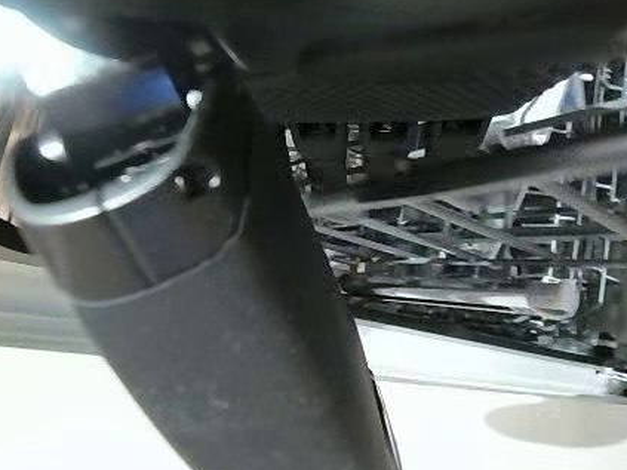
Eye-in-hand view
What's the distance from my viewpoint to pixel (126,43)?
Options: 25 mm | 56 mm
56 mm
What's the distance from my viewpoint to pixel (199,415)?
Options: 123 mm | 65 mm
65 mm
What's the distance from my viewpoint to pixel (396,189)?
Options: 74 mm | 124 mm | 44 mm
124 mm
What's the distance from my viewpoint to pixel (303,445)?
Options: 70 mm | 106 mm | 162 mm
70 mm
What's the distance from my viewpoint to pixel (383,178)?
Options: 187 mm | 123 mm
123 mm
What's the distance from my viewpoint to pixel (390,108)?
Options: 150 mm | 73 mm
73 mm
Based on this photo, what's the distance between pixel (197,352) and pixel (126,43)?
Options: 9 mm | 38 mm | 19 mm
38 mm
